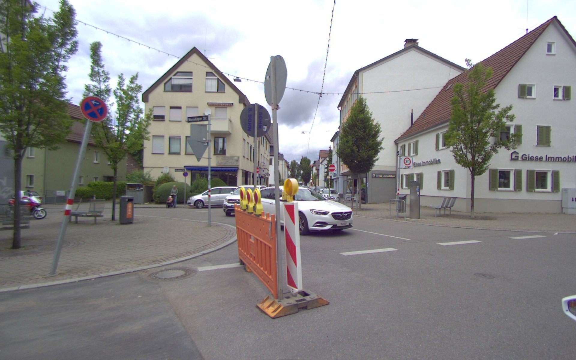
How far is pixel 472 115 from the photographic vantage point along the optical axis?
1431cm

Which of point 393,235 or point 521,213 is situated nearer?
point 393,235

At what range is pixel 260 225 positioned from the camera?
12.7 ft

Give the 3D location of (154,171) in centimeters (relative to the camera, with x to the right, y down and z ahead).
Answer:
(-1348, -105, 2940)

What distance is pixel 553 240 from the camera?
7.99 meters

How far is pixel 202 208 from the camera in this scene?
62.4ft

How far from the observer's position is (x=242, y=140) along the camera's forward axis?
30583 mm

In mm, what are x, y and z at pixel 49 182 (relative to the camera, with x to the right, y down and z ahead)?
(-23387, 48, 28729)

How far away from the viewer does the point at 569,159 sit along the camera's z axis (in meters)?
17.3

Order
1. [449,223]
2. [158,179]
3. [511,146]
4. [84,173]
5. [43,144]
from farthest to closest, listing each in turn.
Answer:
[84,173] → [158,179] → [511,146] → [449,223] → [43,144]

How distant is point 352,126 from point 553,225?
1073 cm

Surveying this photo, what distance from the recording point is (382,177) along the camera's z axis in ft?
88.8

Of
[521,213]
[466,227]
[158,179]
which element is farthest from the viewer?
[158,179]

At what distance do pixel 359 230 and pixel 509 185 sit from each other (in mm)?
12782

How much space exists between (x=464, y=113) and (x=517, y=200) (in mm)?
6811

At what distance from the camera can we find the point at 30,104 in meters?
6.34

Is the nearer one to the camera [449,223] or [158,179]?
[449,223]

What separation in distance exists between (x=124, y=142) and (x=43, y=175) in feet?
71.8

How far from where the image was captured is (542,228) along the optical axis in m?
10.4

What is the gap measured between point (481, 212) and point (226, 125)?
2129cm

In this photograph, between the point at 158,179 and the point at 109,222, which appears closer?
the point at 109,222

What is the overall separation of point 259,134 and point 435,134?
712 inches

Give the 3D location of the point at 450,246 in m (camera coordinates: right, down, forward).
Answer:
(3.88, 1.49, 7.15)
